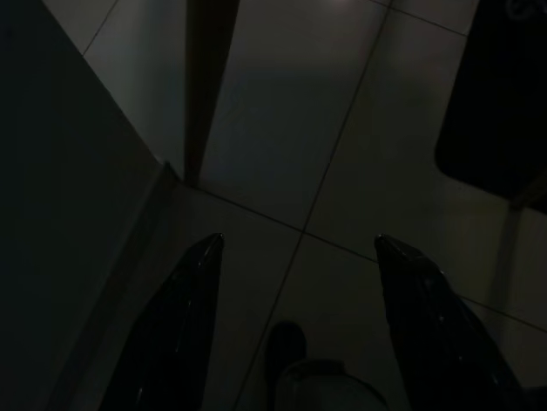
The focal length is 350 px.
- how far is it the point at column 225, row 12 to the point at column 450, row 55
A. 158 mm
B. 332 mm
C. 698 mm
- C. 698 mm
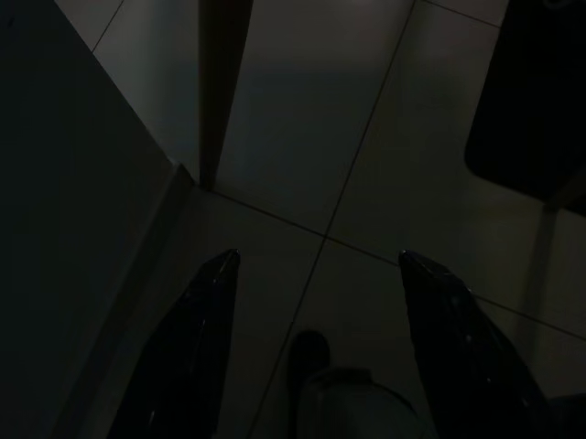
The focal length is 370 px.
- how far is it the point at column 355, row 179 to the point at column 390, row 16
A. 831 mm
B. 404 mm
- B. 404 mm
